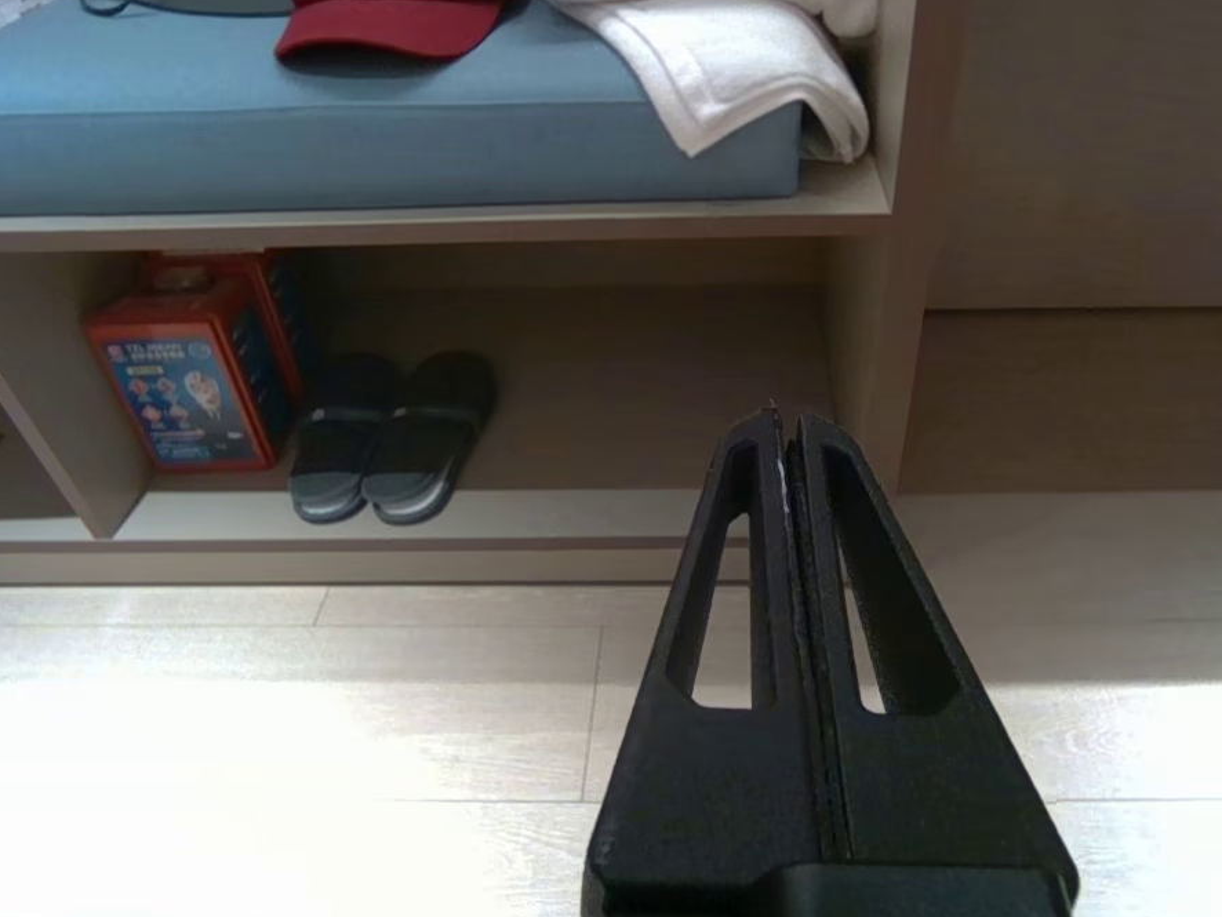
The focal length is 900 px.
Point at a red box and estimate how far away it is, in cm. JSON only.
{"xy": [179, 342], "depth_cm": 90.7}
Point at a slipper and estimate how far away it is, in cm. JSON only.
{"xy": [431, 436], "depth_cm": 100.7}
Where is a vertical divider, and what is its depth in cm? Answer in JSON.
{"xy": [14, 301], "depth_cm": 81.2}
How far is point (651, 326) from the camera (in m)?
1.210
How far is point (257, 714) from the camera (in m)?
0.868
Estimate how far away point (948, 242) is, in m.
1.257
